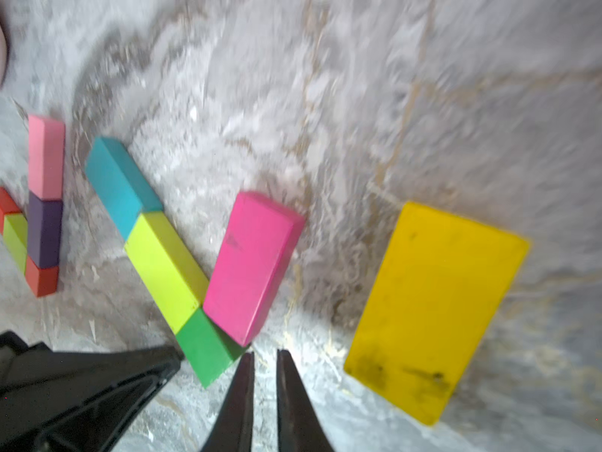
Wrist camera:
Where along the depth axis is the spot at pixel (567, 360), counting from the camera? 85 mm.
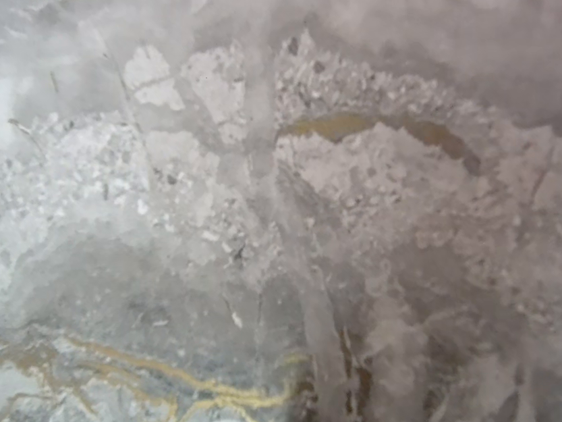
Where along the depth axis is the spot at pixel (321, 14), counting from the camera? 90 mm.
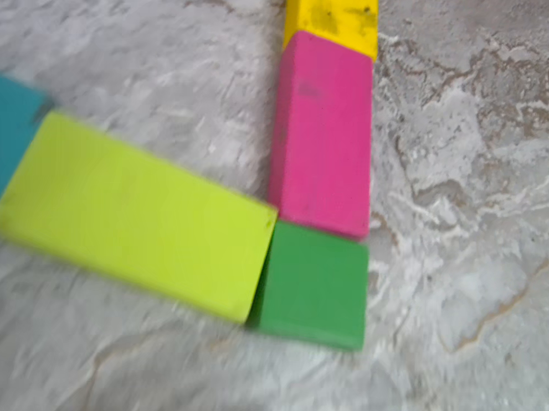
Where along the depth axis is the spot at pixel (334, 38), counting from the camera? 126 mm.
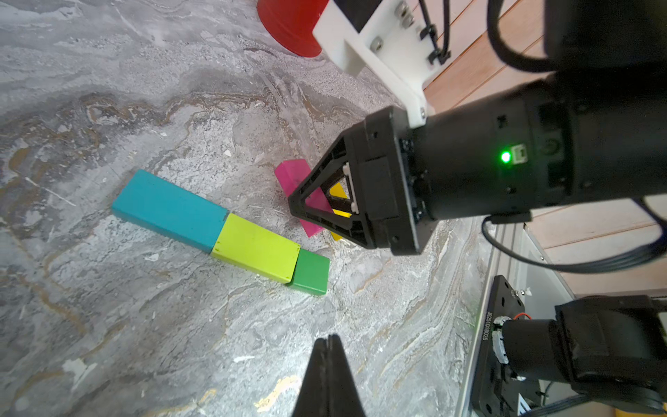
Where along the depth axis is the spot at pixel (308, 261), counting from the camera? 188 mm.
